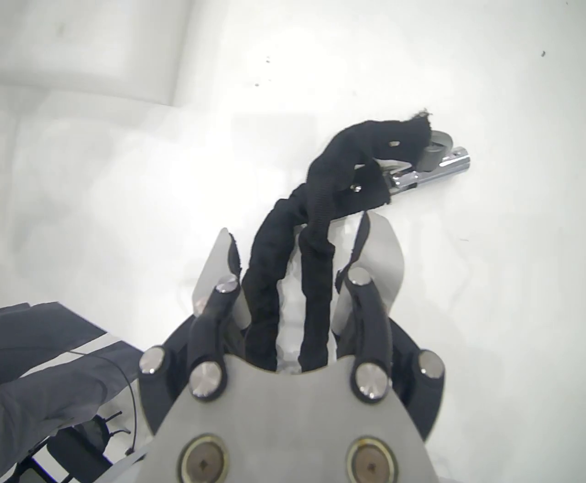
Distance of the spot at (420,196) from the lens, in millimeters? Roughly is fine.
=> 162
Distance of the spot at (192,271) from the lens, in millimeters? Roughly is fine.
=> 201
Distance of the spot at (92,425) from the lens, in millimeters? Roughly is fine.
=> 1316
